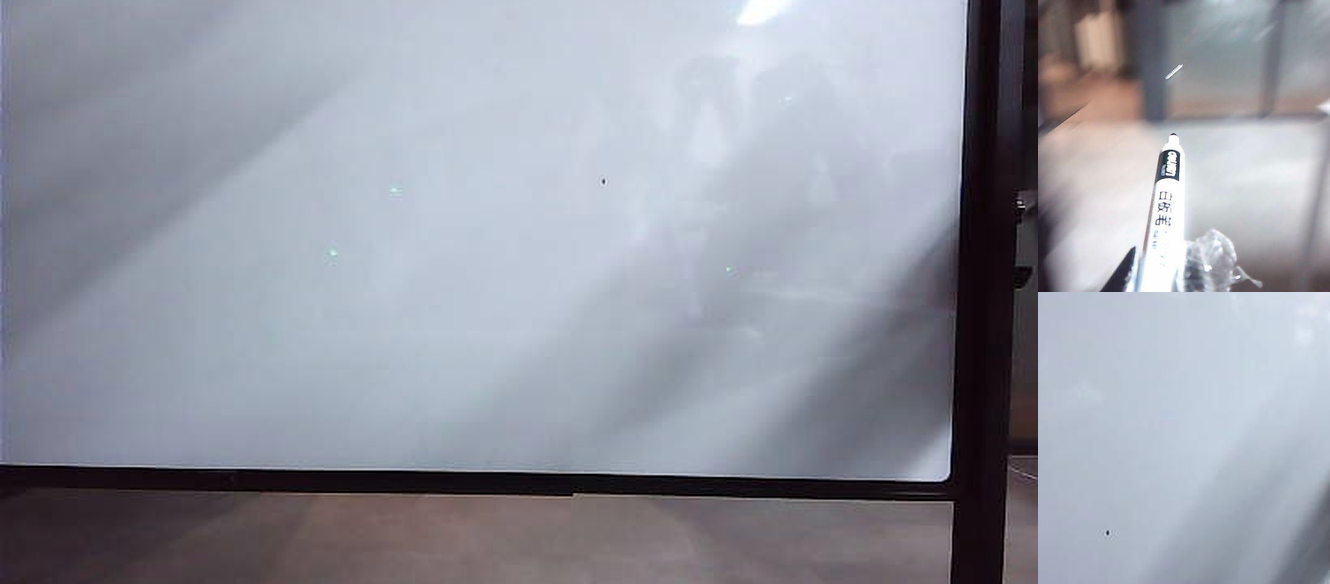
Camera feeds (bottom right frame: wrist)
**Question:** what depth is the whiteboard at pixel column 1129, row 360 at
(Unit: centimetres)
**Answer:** 35.8 cm

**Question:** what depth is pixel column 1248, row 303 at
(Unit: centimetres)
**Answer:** 39.7 cm

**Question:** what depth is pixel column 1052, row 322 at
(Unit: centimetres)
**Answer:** 31.7 cm

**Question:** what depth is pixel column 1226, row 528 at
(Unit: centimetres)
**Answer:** 49.2 cm

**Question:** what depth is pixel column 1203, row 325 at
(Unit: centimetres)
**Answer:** 38.0 cm

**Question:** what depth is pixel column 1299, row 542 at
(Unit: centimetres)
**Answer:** 58.0 cm

